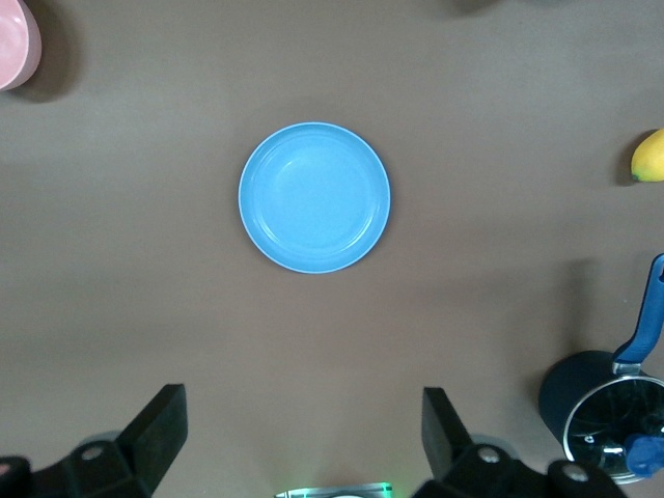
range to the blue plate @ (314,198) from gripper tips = 15.9 in.
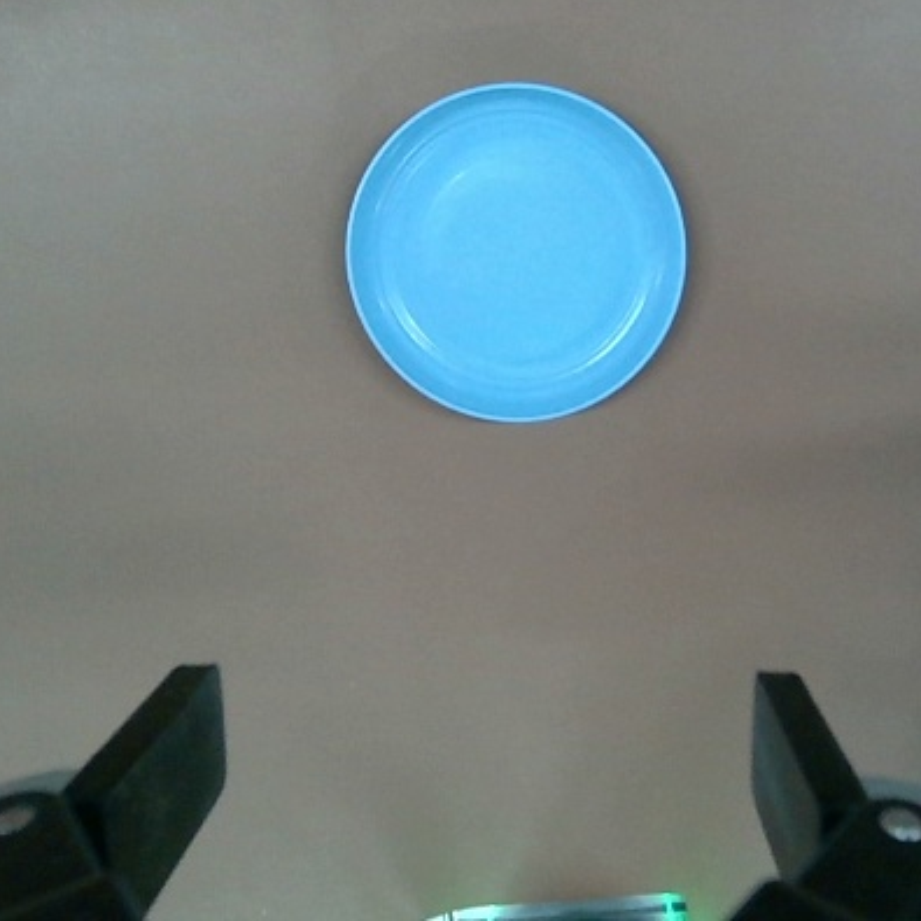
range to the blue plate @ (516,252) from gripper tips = 15.9 in.
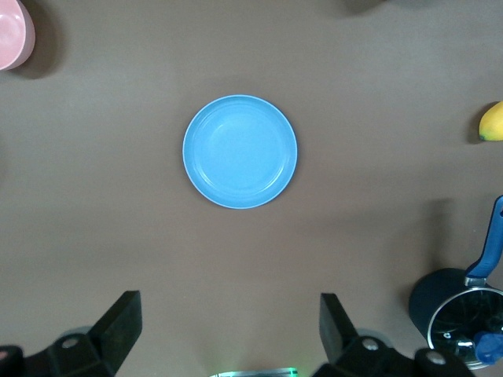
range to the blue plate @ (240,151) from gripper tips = 15.9 in.
